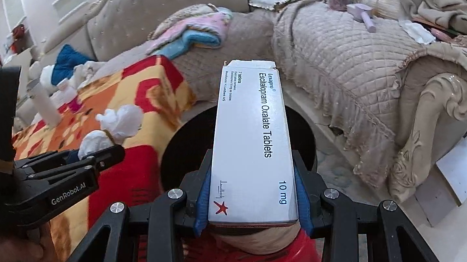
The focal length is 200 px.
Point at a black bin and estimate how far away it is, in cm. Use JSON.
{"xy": [189, 150], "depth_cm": 29.2}
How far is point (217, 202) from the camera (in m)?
0.087
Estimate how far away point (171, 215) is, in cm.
6.5
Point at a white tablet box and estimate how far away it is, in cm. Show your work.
Location: (252, 144)
Edges: (213, 144), (290, 144)
Apparent size = 290 - 213 = 77 px
Physical size: about 4.3 cm
Distance from the camera = focal length * physical size / apparent size = 200 * 4.3 / 77 = 11.2 cm
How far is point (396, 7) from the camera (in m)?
0.632
